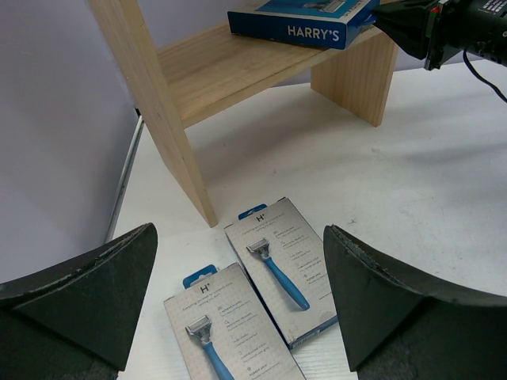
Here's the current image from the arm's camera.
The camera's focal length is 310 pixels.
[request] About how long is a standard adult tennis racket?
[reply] About 27 inches (69 cm).
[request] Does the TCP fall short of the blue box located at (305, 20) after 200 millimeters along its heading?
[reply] Yes
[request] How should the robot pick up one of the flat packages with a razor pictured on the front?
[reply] Grip it gently by its edges.
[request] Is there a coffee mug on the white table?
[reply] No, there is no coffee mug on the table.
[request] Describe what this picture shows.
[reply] A gripper's view of a white table with two razor packages lying next to a wooden shelf, while another robot gripper touches a dark blue Harry's box on top of the shelf.
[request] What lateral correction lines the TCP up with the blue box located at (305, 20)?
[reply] 70 millimeters to the right
